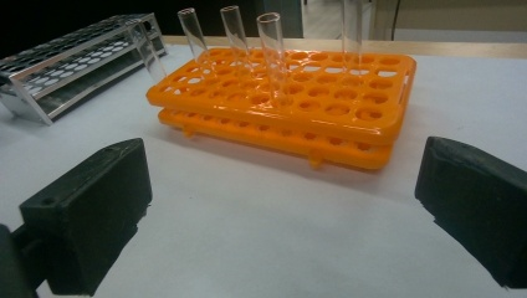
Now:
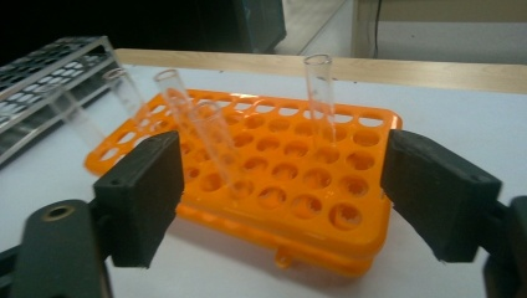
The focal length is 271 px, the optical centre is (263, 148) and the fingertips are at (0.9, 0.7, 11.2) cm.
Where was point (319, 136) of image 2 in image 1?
[347, 70]
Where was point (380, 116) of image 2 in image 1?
[399, 60]
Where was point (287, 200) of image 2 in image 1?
[321, 107]
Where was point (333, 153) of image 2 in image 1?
[358, 80]
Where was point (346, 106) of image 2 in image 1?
[370, 54]
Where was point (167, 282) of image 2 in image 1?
[211, 186]
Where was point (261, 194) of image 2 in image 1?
[300, 105]
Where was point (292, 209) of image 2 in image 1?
[325, 112]
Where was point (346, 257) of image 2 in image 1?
[368, 151]
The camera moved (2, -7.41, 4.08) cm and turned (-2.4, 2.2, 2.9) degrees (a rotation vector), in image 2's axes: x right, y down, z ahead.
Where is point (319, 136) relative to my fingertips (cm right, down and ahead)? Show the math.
Same point in image 1: (347, 70)
Lens distortion: small
Corrected for the turn = (347, 70) rotated by (2.4, -2.2, -2.9) degrees = (332, 55)
Shift in y = 55 − 136 = -81 px
Pixels from centre = 55 − 148 = -93 px
Depth = (focal length × move down − pixels from centre × move ahead) ÷ shift = (271 × (-7.41) − (-93) × 4.08) ÷ (-81) = (-2008.11 − (-379.44)) ÷ (-81) = -1628.67 ÷ (-81) = 20.1 cm
Right of the camera = (x − centre x) × depth ÷ focal length = (319 − 263) × 20.1 ÷ 271 = 4.2 cm
Down from the camera = (y − centre y) × depth ÷ focal length = (136 − 148) × 20.1 ÷ 271 = -0.9 cm
Offset = (right, down, depth) − fingertips = (4.2, -0.9, 20.1) − (0.9, 0.7, 11.2) = (3.3, -1.6, 8.9) cm
Would closing now pinch that exact spot? no
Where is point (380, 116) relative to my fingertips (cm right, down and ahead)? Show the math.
Same point in image 1: (399, 60)
Lens distortion: small
Corrected for the turn = (399, 60) rotated by (2.4, -2.2, -2.9) degrees = (383, 42)
Shift in y = 42 − 116 = -74 px
Pixels from centre = 42 − 148 = -106 px
Depth = (focal length × move down − pixels from centre × move ahead) ÷ shift = (271 × (-7.41) − (-106) × 4.08) ÷ (-74) = (-2008.11 − (-432.48)) ÷ (-74) = -1575.63 ÷ (-74) = 21.3 cm
Right of the camera ≈ 9.4 cm
Down from the camera ≈ -2.6 cm
Offset = (right, down, depth) − fingertips = (9.4, -2.6, 21.3) − (0.9, 0.7, 11.2) = (8.5, -3.3, 10.1) cm
Would closing now pinch that exact spot? no
